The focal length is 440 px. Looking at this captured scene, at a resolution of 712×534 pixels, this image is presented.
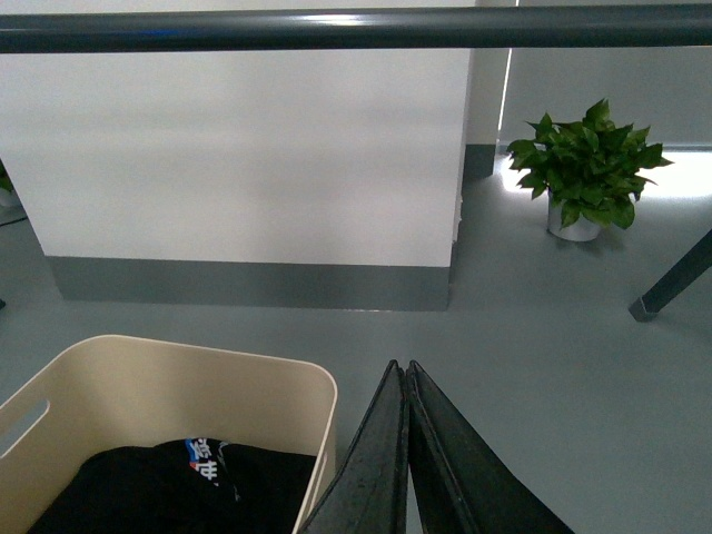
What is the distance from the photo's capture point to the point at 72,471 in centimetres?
55.5

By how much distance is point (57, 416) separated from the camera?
528 millimetres

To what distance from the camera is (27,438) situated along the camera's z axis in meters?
0.493

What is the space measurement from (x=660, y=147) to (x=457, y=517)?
134.2 cm

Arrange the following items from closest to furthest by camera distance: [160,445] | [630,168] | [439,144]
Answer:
[160,445]
[439,144]
[630,168]

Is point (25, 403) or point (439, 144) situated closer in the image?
point (25, 403)

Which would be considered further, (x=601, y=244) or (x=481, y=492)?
(x=601, y=244)

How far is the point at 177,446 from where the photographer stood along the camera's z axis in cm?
60.4

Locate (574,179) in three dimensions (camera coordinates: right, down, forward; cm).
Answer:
(55.8, -23.7, 112.5)

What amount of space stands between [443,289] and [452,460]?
0.904 meters

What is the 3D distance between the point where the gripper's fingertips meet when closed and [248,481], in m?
0.549

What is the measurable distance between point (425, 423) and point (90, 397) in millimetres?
626

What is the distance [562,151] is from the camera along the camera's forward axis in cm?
111.2

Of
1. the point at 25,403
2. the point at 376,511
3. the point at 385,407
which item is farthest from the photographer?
the point at 25,403

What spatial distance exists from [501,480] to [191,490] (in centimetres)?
59.2

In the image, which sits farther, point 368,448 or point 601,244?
point 601,244

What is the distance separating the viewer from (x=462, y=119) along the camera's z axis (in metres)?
0.753

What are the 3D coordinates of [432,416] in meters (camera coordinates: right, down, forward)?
(0.014, 0.026, 0.079)

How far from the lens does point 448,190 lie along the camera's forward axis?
32.72 inches

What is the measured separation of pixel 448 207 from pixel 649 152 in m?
0.652

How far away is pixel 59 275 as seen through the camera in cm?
100.6

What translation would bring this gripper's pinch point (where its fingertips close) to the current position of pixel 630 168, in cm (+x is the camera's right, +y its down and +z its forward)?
(69.2, -28.8, 102.2)

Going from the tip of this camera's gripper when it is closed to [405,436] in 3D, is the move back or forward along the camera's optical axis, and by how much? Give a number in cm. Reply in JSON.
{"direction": "back", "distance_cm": 2.2}

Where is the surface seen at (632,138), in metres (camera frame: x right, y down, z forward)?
(0.704, -0.342, 1.119)

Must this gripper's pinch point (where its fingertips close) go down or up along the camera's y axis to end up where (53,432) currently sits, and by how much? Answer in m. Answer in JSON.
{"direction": "down", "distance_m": 0.169}

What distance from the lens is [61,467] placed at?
540 mm

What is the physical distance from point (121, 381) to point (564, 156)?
3.543 feet
